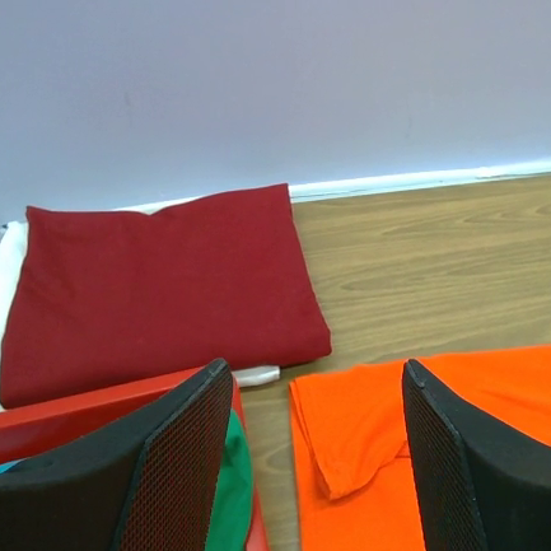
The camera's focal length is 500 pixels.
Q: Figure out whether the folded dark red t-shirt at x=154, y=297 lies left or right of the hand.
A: left
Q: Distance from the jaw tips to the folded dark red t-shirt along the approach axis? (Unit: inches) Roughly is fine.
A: 8
